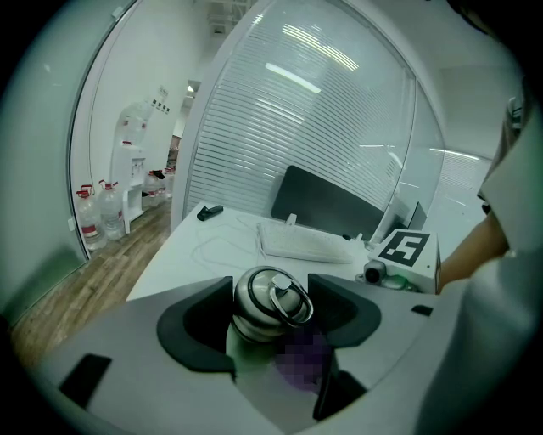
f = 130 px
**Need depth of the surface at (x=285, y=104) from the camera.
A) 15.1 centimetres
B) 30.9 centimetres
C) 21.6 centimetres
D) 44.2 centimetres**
D

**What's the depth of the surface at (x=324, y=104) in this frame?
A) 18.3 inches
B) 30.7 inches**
A

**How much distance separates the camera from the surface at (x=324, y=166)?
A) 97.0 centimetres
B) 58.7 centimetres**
B

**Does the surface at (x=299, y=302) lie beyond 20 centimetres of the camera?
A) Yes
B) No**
B

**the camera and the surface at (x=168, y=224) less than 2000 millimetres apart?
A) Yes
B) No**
A

